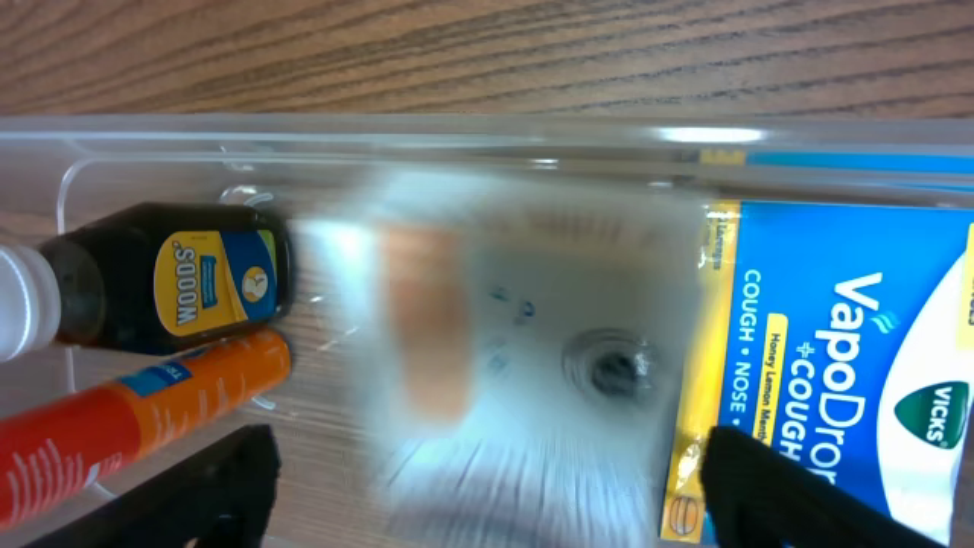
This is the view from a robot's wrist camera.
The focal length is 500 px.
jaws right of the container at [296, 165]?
Yes
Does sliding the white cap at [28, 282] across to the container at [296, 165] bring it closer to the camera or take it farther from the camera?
Farther
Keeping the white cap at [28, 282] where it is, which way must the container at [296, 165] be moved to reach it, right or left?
Left
